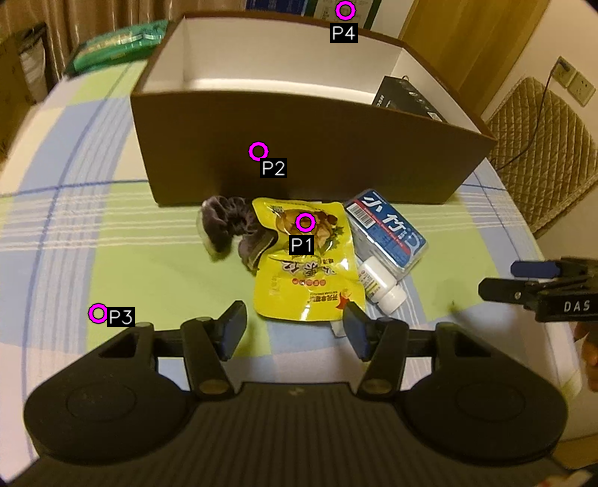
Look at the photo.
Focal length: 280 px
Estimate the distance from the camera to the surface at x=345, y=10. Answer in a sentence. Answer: Measured from the camera, the surface at x=345, y=10 is 13.5 inches away.
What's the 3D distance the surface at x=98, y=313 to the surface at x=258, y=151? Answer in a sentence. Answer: The straight-line distance between the surface at x=98, y=313 and the surface at x=258, y=151 is 7.2 inches.
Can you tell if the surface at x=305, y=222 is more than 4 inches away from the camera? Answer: Yes
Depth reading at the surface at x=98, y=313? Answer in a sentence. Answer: Relative to the camera, the surface at x=98, y=313 sits at a depth of 6.9 inches.
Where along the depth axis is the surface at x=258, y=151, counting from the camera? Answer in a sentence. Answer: In this image, the depth of the surface at x=258, y=151 is roughly 8.1 inches.
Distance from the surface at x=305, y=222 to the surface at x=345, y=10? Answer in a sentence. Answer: From the surface at x=345, y=10 to the surface at x=305, y=222 it is 15.5 inches.
